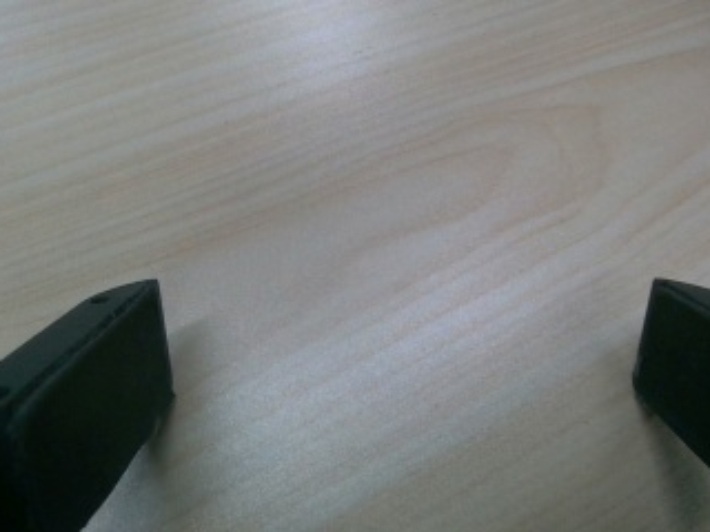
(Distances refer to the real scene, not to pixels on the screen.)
Query: How far is it from the spot at pixel (105, 76) over to the spot at pixel (165, 408)?
Result: approx. 11.4 cm
Query: Could you estimate how far the spot at pixel (27, 156) is from the camera?
Result: approx. 13.5 cm
Query: The spot at pixel (100, 38) closer than 20 cm to the lens? (yes/no)
Result: yes
Query: how far away is the spot at pixel (322, 83) from the camera in this shot
Result: approx. 15.1 cm
